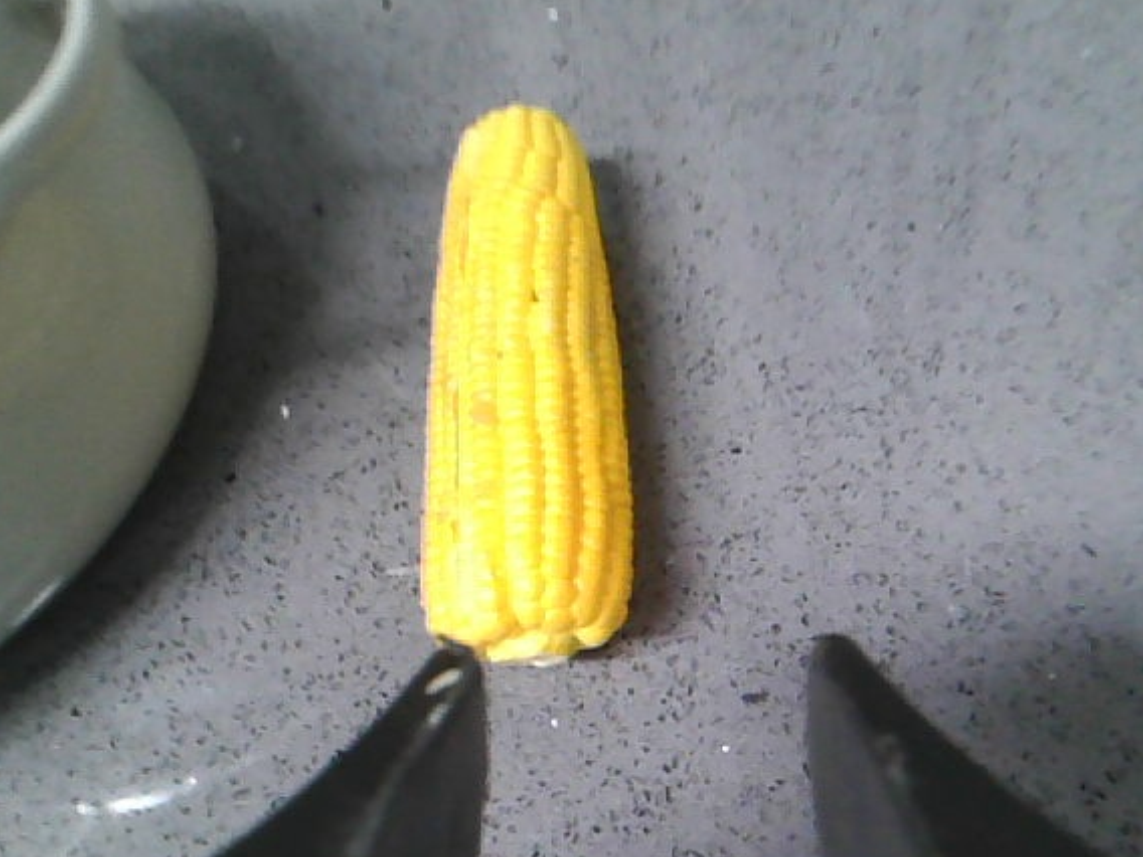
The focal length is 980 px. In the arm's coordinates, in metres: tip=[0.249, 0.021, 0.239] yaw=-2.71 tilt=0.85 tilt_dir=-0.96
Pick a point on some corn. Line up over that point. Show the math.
Corn: pixel (528, 513)
Spot straight below the gripper: (762, 820)
Gap right in the picture ≈ -0.042 m
Gap up in the picture ≈ 0.062 m
Picture right, in the arm's axes = (cos(yaw), sin(yaw)) = (cos(-2.71), sin(-2.71)) = (-0.908, -0.418)
Picture up, in the arm's axes = (-sin(yaw), cos(yaw)) = (0.418, -0.908)
Move = gap right × picture right + gap up × picture up = -0.042 × (-0.908, -0.418) + 0.062 × (0.418, -0.908) = (0.064, -0.039) m
Target = tip + move = (0.249, 0.021) + (0.064, -0.039) = (0.313, -0.018) m
Length of the move = √(0.064² + (-0.039)²) = 0.075 m
Lined up before moving (within 0.02 m)? 0.075 ≥ 0.02, so no
